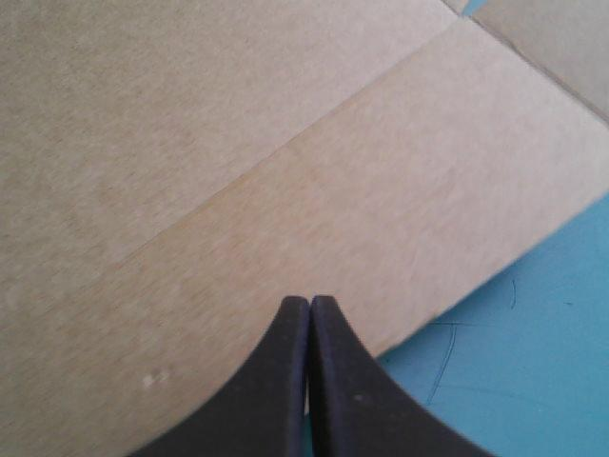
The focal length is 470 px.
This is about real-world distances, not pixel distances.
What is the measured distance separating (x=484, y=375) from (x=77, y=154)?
0.240 metres

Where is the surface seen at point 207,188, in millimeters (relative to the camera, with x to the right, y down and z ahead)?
(-52, -10, 254)

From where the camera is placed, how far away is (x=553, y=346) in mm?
218

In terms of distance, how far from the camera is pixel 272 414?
0.069 m

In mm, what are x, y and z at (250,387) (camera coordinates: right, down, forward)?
(-9, 30, 78)

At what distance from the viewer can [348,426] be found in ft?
0.218

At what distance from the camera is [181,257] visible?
9.35 inches

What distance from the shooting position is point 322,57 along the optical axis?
11.46 inches

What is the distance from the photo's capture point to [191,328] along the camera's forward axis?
0.221 meters

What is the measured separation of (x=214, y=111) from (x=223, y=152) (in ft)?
0.098

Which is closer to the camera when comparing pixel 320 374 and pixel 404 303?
pixel 320 374

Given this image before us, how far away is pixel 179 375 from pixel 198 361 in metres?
0.010

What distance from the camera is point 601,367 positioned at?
8.42 inches

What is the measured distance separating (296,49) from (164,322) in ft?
0.592

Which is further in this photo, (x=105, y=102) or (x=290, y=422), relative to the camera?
(x=105, y=102)

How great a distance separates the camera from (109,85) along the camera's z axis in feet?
0.946

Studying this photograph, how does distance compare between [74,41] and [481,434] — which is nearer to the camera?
[481,434]

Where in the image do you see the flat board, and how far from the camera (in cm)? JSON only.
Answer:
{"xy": [238, 144], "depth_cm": 26.6}
